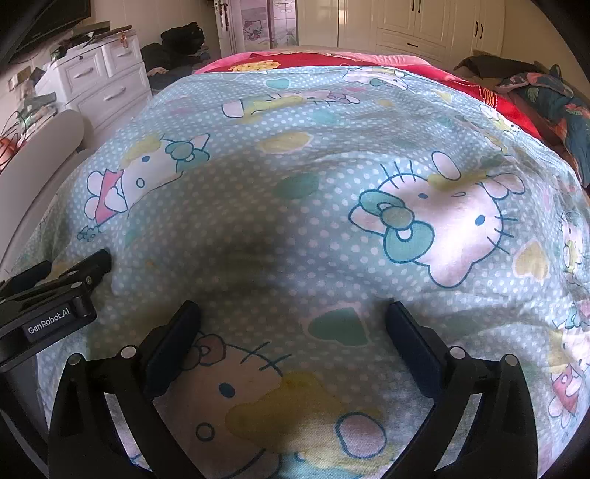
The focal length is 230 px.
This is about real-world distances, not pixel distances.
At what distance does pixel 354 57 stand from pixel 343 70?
319mm

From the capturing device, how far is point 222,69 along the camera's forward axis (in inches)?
11.85

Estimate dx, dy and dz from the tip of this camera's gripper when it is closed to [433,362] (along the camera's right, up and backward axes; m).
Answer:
(0.044, -0.002, 0.075)

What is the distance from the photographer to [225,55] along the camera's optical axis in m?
1.703

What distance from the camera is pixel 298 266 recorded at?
93mm

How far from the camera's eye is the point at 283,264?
93 mm

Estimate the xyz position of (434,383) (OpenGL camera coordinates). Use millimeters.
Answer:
(45, -45, -51)

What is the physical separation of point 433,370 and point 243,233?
0.290ft

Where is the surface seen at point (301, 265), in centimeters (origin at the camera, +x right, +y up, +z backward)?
(0.3, -1.0, -9.3)

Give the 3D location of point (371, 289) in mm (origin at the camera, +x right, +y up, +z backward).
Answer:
(34, -21, -92)

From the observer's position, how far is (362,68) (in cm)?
24.8

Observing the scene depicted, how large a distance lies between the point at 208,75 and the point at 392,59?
1.763 feet

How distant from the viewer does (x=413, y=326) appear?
0.232 ft

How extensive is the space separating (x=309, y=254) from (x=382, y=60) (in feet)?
2.152

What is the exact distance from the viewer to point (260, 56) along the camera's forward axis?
348 mm

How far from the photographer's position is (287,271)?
0.093 m

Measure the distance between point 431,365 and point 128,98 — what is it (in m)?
1.084

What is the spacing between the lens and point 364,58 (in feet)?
1.419

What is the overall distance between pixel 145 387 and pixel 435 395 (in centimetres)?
9.1
